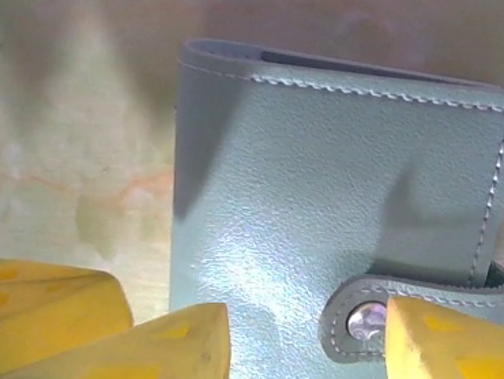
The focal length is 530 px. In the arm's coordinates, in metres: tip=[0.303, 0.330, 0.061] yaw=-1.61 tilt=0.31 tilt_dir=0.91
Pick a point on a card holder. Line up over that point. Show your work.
Card holder: pixel (341, 186)
Spot straight below the gripper: (331, 264)
Error right in the picture ≈ 0.001 m
Error up in the picture ≈ 0.018 m
Picture right, in the arm's axes = (cos(yaw), sin(yaw)) = (cos(-1.61), sin(-1.61)) = (-0.039, -0.999)
Picture up, in the arm's axes = (-sin(yaw), cos(yaw)) = (0.999, -0.039)
Move = error right × picture right + error up × picture up = 0.001 × (-0.039, -0.999) + 0.018 × (0.999, -0.039) = (0.018, -0.002) m
Goal = tip + move = (0.303, 0.330) + (0.018, -0.002) = (0.321, 0.328) m
Distance to move = √(0.018² + (-0.002)²) = 0.018 m
Lined up to begin with (within 0.02 m)? 0.018 < 0.02, so yes
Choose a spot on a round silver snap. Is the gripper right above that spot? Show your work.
Round silver snap: pixel (365, 322)
Spot straight below the gripper: (331, 264)
Error right in the picture ≈ 0.007 m
Error up in the picture ≈ -0.013 m
Picture right, in the arm's axes = (cos(yaw), sin(yaw)) = (cos(-1.61), sin(-1.61)) = (-0.039, -0.999)
Picture up, in the arm's axes = (-sin(yaw), cos(yaw)) = (0.999, -0.039)
Move = error right × picture right + error up × picture up = 0.007 × (-0.039, -0.999) + (-0.013) × (0.999, -0.039) = (-0.013, -0.006) m
Goal = tip + move = (0.303, 0.330) + (-0.013, -0.006) = (0.290, 0.324) m
Distance to move = √((-0.013)² + (-0.006)²) = 0.014 m
Lined up (within 0.02 m)? 0.014 < 0.02, so yes
